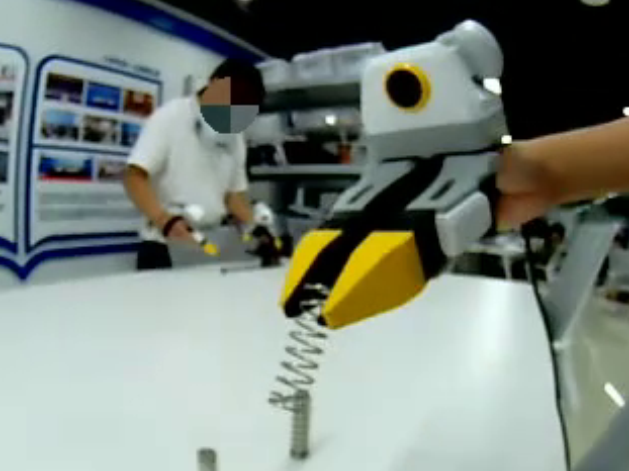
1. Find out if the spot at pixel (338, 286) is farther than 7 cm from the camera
yes
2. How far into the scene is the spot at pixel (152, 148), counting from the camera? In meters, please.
1.443 m
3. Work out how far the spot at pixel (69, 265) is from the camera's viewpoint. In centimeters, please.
220.4 cm
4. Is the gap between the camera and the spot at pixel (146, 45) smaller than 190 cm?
no
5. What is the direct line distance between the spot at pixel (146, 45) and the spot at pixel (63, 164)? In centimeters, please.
102.0 cm
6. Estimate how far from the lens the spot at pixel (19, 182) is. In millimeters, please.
1882 mm
